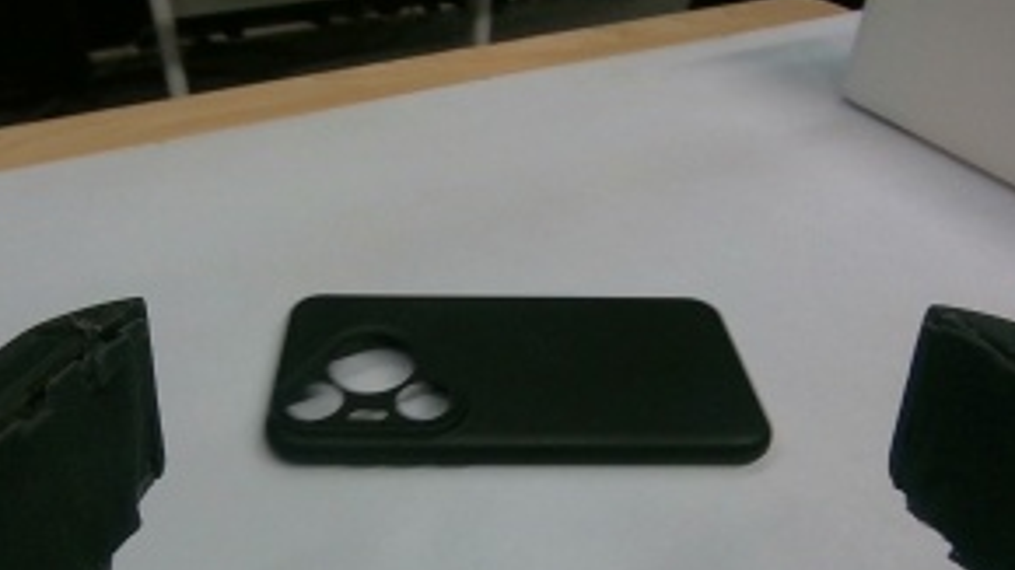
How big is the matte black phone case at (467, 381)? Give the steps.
Actual size ≈ 15.9 cm
Edges: (278, 381), (747, 381)
Apparent size = 747 − 278 = 469 px
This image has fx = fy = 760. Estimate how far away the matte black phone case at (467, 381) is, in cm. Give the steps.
Distance = focal length × actual size ÷ apparent size = 760 × 15.9 ÷ 469 = 25.8 cm
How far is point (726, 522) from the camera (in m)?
0.229
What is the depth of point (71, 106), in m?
1.770
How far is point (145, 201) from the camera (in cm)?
35.8
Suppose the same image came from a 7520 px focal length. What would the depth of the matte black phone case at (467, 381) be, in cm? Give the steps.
Distance = focal length × actual size ÷ apparent size = 7520 × 15.9 ÷ 469 = 254.9 cm
